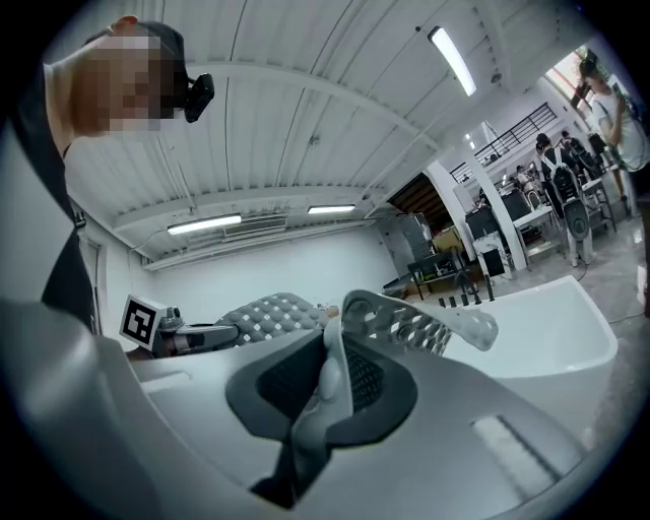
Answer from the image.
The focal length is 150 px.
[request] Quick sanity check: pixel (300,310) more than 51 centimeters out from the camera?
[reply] No
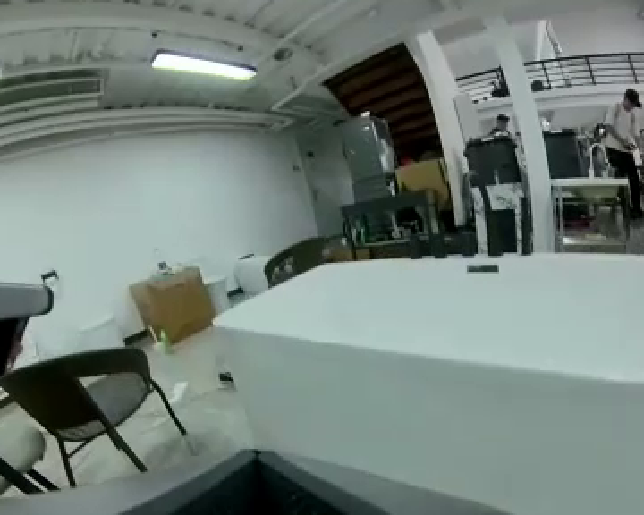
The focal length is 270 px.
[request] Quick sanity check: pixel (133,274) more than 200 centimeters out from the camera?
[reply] Yes
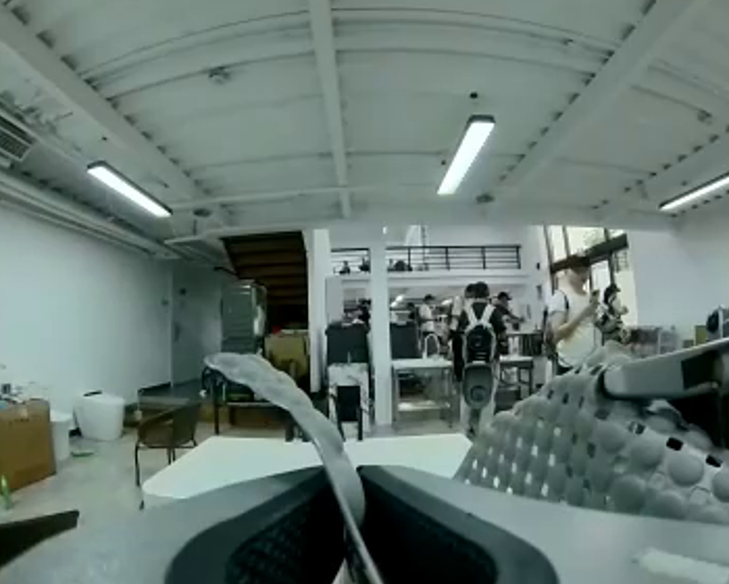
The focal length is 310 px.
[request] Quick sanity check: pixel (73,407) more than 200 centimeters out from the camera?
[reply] Yes
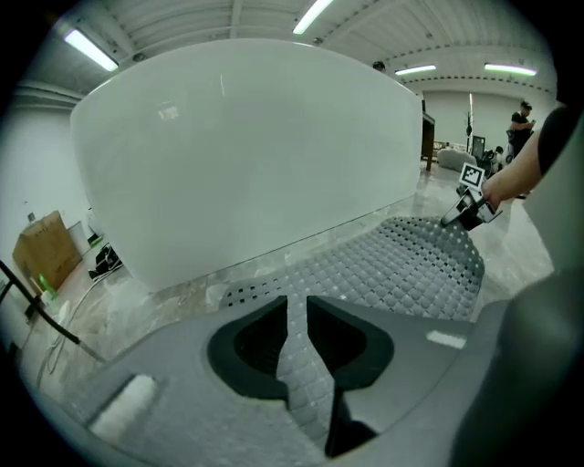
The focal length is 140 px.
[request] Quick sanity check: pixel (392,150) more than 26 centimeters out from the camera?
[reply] Yes
